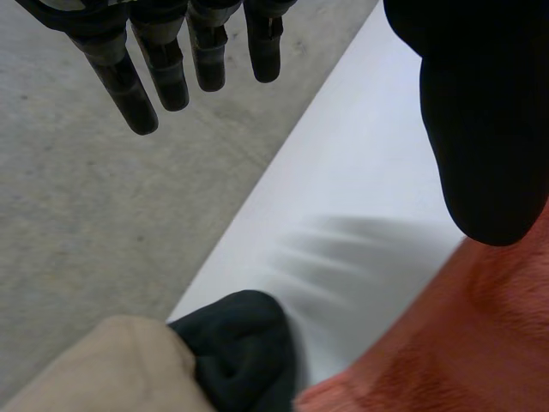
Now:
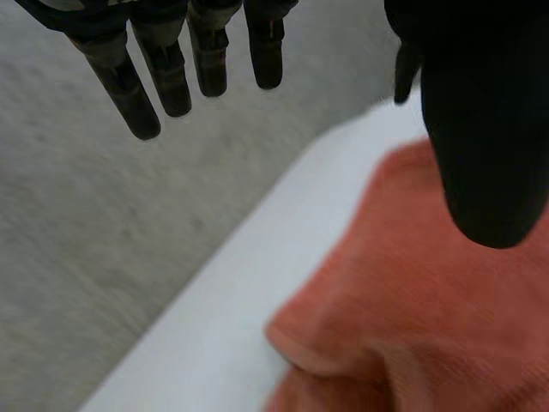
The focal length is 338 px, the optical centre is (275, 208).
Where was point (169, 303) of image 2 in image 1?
[286, 134]
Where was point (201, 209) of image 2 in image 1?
[302, 28]
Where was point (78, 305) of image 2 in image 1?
[200, 136]
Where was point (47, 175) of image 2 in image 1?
out of view
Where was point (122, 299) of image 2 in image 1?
[240, 130]
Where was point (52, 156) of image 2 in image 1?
out of view
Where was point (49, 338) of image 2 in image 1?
[182, 168]
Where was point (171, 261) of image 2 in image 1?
[281, 89]
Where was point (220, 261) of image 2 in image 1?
[335, 80]
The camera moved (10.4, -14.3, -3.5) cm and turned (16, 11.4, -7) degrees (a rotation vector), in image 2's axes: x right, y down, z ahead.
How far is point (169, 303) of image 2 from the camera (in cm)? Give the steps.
Match in image 1: (286, 134)
Lens distortion: small
Without the rotation = (286, 134) rotated by (-16, -11.4, 7) degrees = (222, 227)
Shift in y = 227 - 303 = -76 px
Pixels from centre = 227 - 208 = 19 px
Depth = (focal length · move down - pixels from centre · move ahead) / shift = (338 · (-14.3) - 19 · (-3.5)) / (-76) = (-4833.4 - (-66.5)) / (-76) = -4766.9 / (-76) = 62.7 cm
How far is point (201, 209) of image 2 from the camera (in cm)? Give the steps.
Match in image 1: (302, 28)
Lens distortion: small
Without the rotation = (302, 28) rotated by (-16, -11.4, 7) degrees = (249, 136)
Shift in y = 136 - 209 = -73 px
Pixels from centre = 136 - 208 = -72 px
Depth = (focal length · move down - pixels from centre · move ahead) / shift = (338 · (-14.3) - (-72) · (-3.5)) / (-73) = (-4833.4 - 252) / (-73) = -5085.4 / (-73) = 69.7 cm
